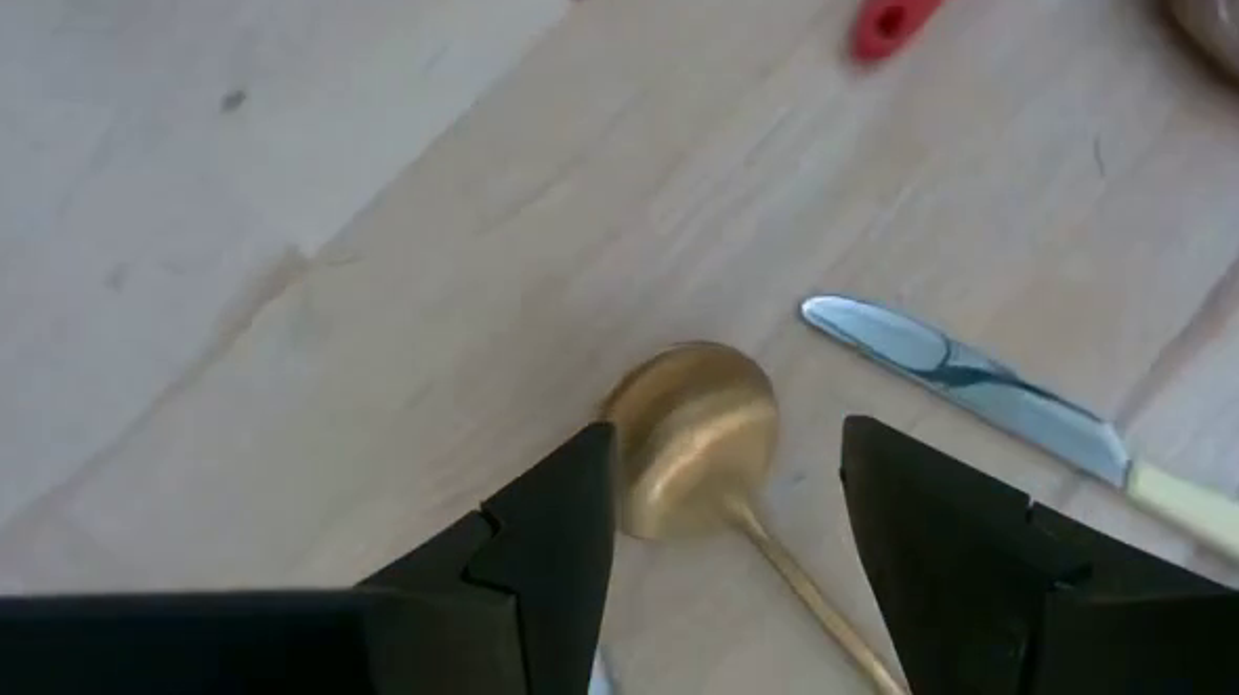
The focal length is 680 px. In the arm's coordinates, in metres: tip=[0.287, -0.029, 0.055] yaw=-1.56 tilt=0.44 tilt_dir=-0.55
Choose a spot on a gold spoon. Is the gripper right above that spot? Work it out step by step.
Gold spoon: at (698, 439)
Going straight down, the gripper lands at: (661, 413)
Error right in the picture ≈ 0.009 m
Error up in the picture ≈ -0.006 m
Picture right, in the arm's axes = (cos(yaw), sin(yaw)) = (cos(-1.56), sin(-1.56)) = (0.011, -1.000)
Picture up, in the arm's axes = (-sin(yaw), cos(yaw)) = (1.000, 0.011)
Move = error right × picture right + error up × picture up = 0.009 × (0.011, -1.000) + (-0.006) × (1.000, 0.011) = (-0.006, -0.009) m
Target = tip + move = (0.287, -0.029) + (-0.006, -0.009) = (0.281, -0.038) m
Length of the move = √((-0.006)² + (-0.009)²) = 0.011 m
Lined up (within 0.02 m)? 0.011 < 0.02, so yes
